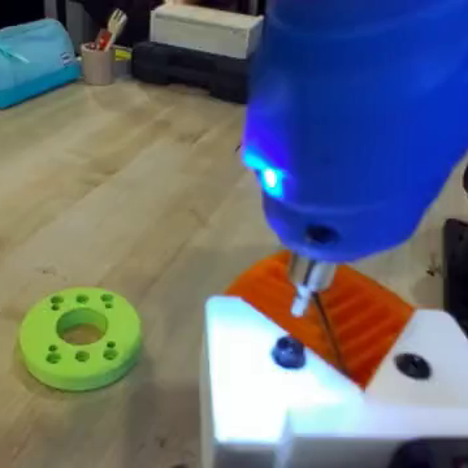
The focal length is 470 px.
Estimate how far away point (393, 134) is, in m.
0.081
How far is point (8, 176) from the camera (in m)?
0.559
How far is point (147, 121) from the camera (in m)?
0.732
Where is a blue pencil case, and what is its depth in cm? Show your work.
Location: (13, 63)
Edge pixels: (7, 27), (23, 101)
Size in the image = sqrt((23 - 7)^2 + (101 - 27)^2) = 76 px
Real size: about 11.0 cm
Distance from the camera = focal length * real size / size in the image = 470 * 11.0 / 76 = 68.0 cm
